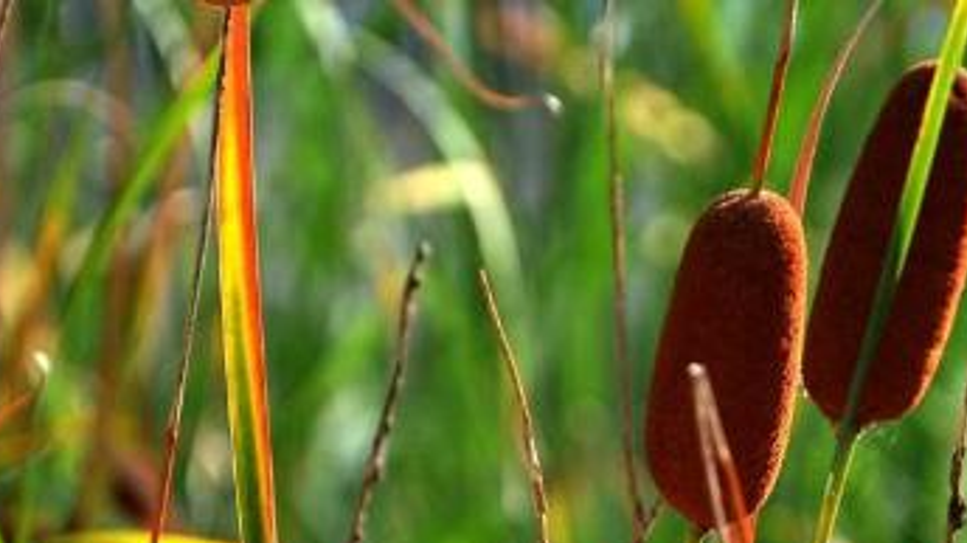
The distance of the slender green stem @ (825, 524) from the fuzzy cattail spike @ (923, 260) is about 0.057 metres.
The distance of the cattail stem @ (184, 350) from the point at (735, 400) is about 0.110 metres.
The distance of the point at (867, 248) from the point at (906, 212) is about 0.012 metres.
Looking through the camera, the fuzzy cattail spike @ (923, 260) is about 0.995 metres away.
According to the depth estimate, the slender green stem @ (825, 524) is 1.005 metres from the camera.
